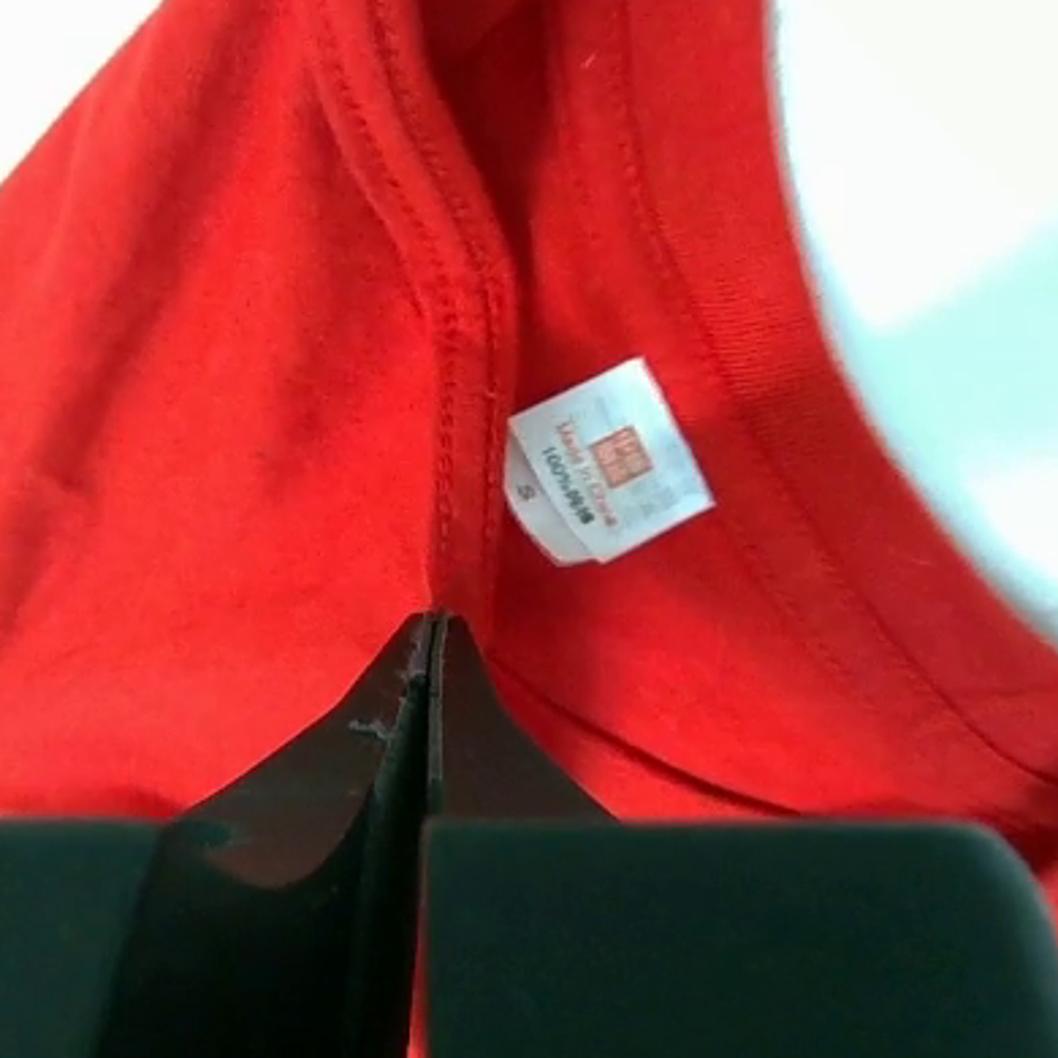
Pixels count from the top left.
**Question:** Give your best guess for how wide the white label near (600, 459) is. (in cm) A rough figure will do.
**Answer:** 3cm.

